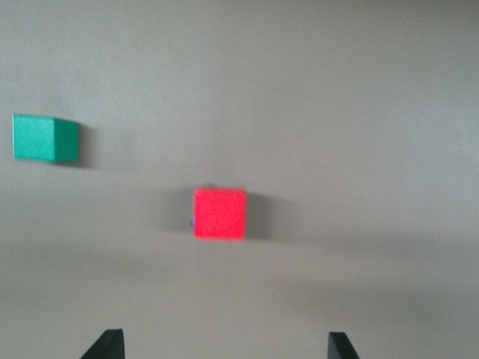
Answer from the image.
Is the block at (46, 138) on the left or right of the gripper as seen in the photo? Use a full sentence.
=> The lateral correction needed for the block at (46, 138) is to the left.
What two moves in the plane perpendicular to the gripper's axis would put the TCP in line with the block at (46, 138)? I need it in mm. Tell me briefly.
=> You'd move 220 mm left and 118 mm up.
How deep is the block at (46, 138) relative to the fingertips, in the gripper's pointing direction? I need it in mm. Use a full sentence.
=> Ignoring sideways offset, the block at (46, 138) is ahead of the fingertips along the tool axis by 242 mm.
